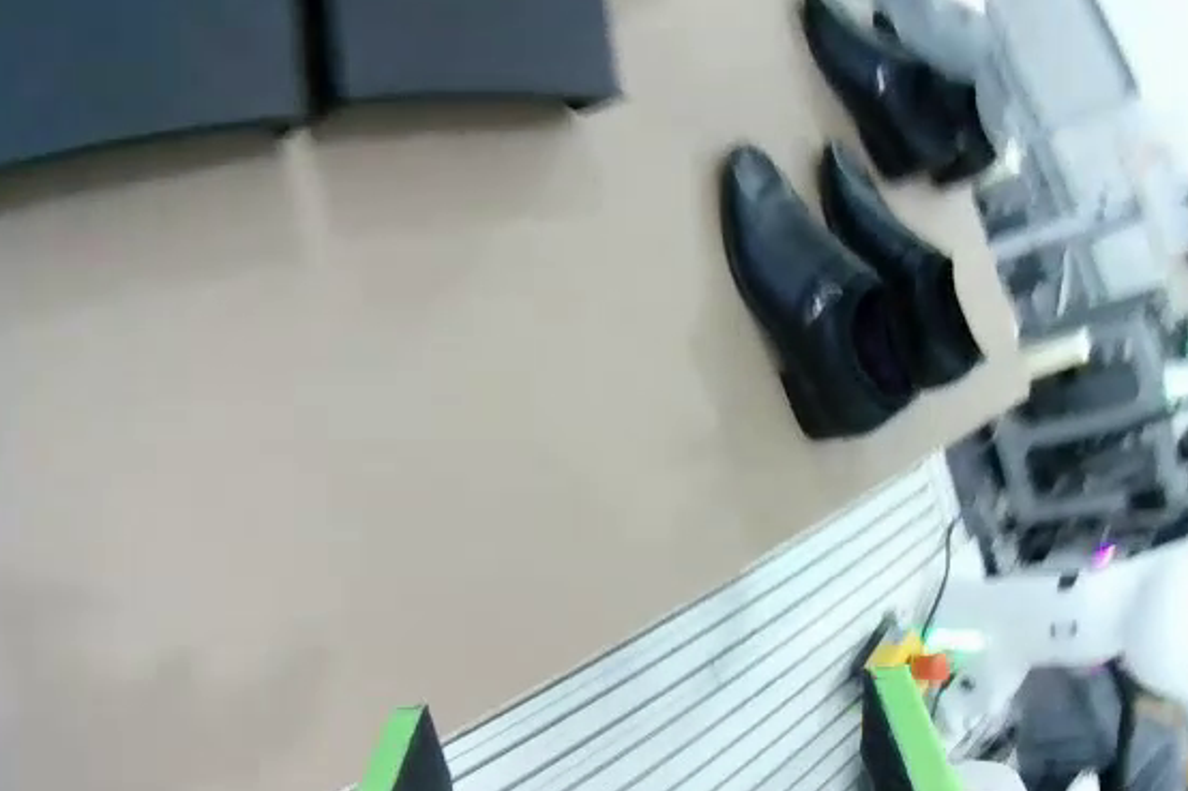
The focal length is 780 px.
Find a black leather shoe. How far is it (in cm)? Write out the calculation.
Pixel: (820, 303)
Opposite edges: (751, 312), (863, 262)
Apparent span = sqrt((863 - 751)^2 + (312 - 262)^2) = 123 px
Real span: about 10.4 cm
Distance = focal length * real span / apparent span = 780 * 10.4 / 123 = 66.0 cm
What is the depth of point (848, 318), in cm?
61.6
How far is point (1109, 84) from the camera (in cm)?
282.8
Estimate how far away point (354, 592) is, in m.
0.421
